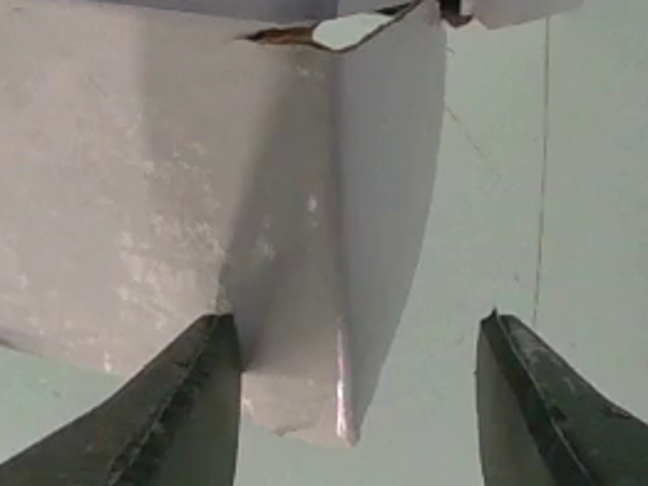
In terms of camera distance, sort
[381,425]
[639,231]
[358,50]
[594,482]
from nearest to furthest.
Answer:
1. [594,482]
2. [358,50]
3. [639,231]
4. [381,425]

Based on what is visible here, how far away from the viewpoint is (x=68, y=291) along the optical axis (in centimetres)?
16.7

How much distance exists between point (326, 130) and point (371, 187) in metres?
0.017

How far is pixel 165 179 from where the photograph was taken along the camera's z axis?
0.149 m

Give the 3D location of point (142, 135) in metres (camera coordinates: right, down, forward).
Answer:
(-0.025, -0.015, 0.147)

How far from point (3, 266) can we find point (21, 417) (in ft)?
0.526

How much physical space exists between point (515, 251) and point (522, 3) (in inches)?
2.90

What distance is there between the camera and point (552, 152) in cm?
22.4

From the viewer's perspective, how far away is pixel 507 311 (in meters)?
0.239

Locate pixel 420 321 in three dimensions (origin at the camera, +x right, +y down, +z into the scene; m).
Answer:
(0.023, 0.018, 0.250)

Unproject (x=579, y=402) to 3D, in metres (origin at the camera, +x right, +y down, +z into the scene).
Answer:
(0.026, 0.016, 0.107)

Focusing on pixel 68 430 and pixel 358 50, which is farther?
pixel 358 50

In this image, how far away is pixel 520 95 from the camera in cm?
22.5

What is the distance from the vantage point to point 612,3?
0.211 metres

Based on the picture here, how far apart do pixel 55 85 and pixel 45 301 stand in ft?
0.123

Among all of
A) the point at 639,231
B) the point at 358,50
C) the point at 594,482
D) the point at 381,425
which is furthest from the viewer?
the point at 381,425

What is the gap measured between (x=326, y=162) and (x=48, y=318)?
6.1 centimetres

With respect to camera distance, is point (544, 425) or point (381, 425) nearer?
point (544, 425)

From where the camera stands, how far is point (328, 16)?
0.130m

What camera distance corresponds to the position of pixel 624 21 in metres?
0.210

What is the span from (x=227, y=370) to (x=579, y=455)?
0.049 metres

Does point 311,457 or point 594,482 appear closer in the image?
point 594,482

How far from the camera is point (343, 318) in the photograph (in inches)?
5.72
